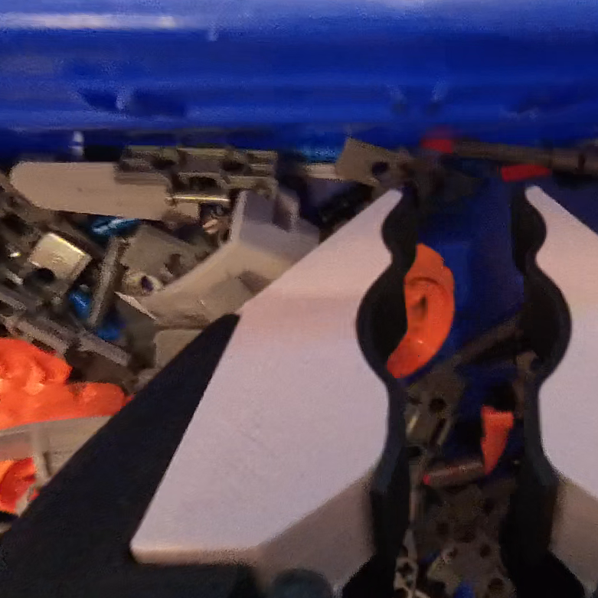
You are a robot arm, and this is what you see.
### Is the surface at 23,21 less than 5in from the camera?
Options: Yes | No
Yes

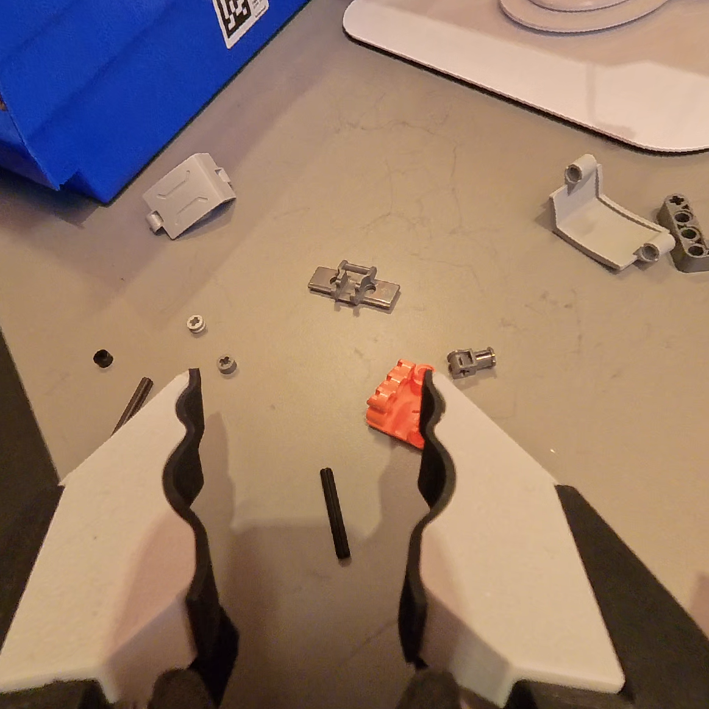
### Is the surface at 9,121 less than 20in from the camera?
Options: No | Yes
Yes

